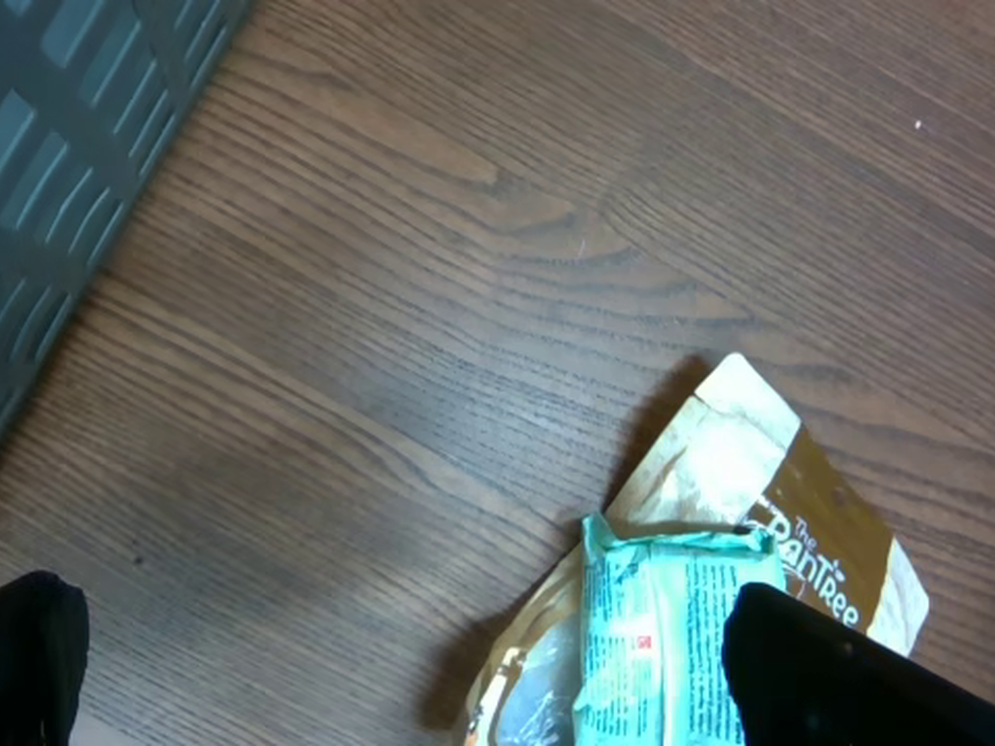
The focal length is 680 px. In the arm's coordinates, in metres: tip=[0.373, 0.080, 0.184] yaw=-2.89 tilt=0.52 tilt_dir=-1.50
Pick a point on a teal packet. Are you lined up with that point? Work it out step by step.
Teal packet: at (662, 581)
Going straight down, the gripper lands at: (353, 477)
Gap right in the picture ≈ 0.114 m
Gap up in the picture ≈ -0.033 m
Picture right, in the arm's axes = (cos(yaw), sin(yaw)) = (cos(-2.89), sin(-2.89)) = (-0.969, -0.249)
Picture up, in the arm's axes = (-sin(yaw), cos(yaw)) = (0.249, -0.969)
Move = gap right × picture right + gap up × picture up = 0.114 × (-0.969, -0.249) + (-0.033) × (0.249, -0.969) = (-0.119, 0.004) m
New position = tip + move = (0.373, 0.080) + (-0.119, 0.004) = (0.254, 0.084) m
Length of the move = √((-0.119)² + 0.004²) = 0.119 m
Lined up (within 0.02 m)? 0.119 ≥ 0.02, so no
